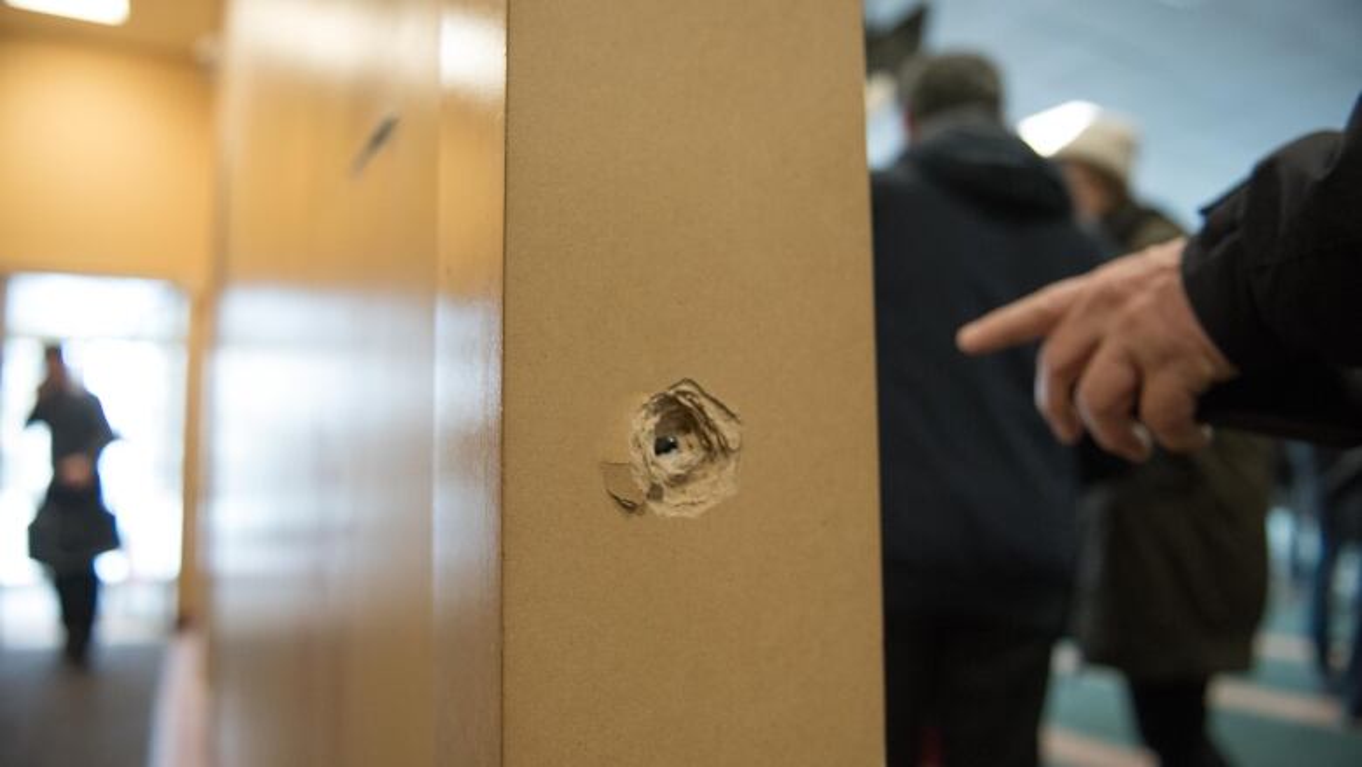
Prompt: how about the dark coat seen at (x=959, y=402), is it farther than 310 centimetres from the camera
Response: No

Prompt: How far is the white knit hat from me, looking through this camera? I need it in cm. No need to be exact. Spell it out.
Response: Two hundred fifty-eight centimetres

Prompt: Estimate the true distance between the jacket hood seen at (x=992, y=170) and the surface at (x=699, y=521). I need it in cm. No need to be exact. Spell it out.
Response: One hundred seventeen centimetres

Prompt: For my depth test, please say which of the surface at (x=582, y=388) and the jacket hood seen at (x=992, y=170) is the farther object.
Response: The jacket hood seen at (x=992, y=170)

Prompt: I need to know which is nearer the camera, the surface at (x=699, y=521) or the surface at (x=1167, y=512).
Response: The surface at (x=699, y=521)

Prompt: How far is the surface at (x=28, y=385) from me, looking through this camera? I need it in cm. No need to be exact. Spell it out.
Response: One hundred eighty-six centimetres

